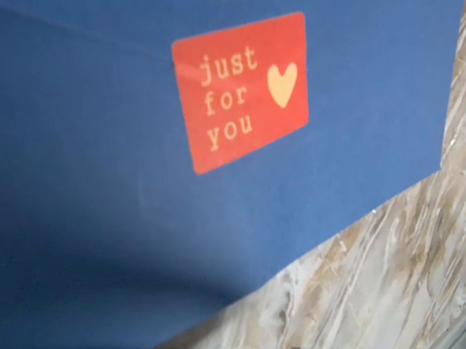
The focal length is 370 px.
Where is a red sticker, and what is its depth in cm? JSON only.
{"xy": [238, 91], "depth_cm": 8.5}
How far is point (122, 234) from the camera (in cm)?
7.7
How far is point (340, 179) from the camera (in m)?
0.121
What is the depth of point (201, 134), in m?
0.083
